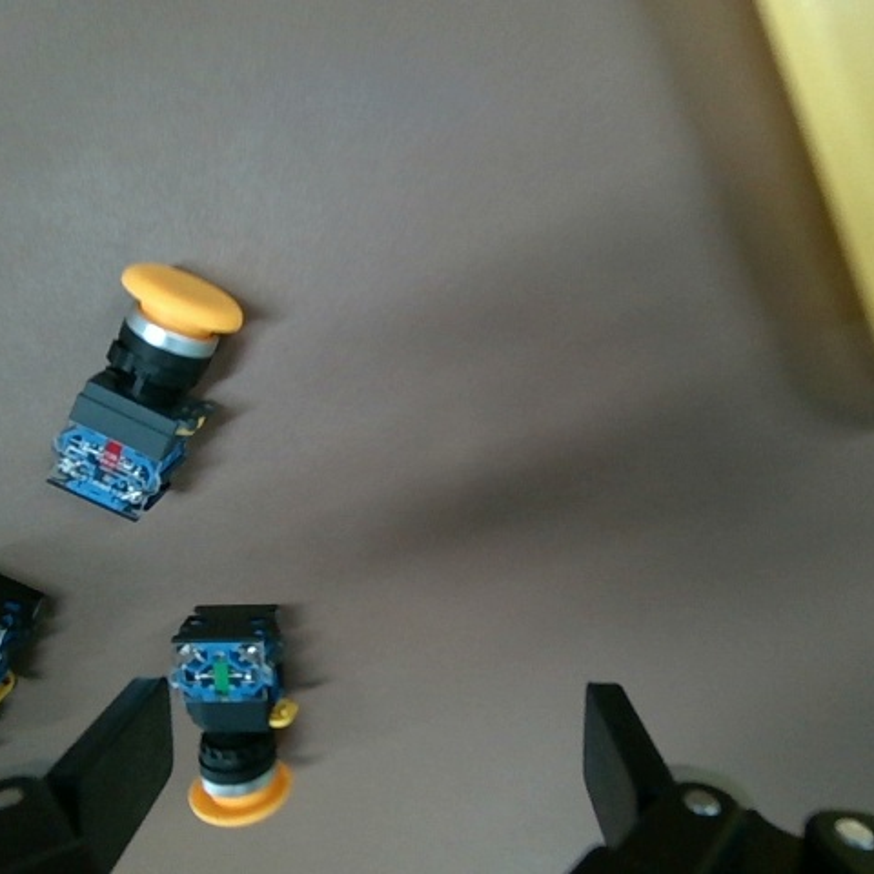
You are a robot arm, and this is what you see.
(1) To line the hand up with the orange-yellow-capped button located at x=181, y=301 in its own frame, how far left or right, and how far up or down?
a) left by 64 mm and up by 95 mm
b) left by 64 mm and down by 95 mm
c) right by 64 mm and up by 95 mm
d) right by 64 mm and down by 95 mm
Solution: a) left by 64 mm and up by 95 mm
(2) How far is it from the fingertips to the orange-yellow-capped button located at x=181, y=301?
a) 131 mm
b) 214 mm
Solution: a) 131 mm
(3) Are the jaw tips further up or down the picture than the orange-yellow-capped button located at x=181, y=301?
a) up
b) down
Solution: b) down
